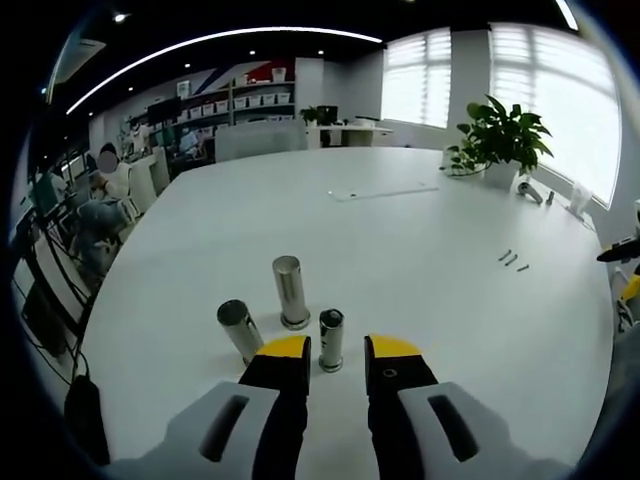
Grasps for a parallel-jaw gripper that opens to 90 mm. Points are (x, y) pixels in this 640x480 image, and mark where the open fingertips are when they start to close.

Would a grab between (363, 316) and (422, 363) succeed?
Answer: No

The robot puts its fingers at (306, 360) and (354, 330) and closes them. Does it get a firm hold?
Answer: Yes

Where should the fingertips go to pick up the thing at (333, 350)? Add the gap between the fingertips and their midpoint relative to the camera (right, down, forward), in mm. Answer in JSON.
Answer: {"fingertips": [[308, 375], [350, 316]], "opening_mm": 53, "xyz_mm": [-1, 64, 125]}

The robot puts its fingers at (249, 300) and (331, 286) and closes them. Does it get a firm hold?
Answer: Yes

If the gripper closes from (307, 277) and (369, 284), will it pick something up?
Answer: No

